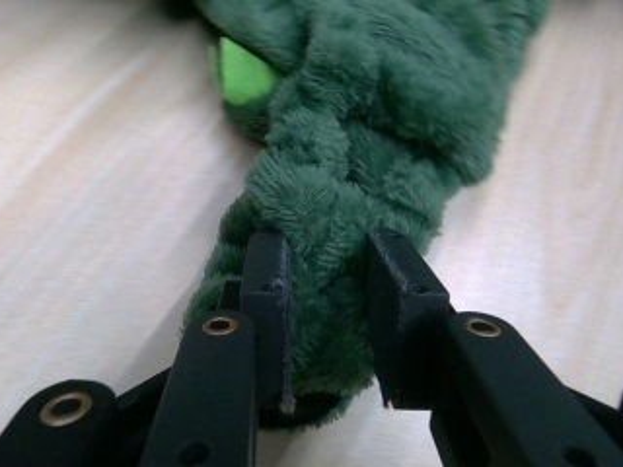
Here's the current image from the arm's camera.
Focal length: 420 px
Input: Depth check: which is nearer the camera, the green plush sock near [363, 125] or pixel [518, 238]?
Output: green plush sock near [363, 125]
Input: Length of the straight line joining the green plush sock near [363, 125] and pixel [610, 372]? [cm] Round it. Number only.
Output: 10
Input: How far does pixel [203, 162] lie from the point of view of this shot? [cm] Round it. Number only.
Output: 13
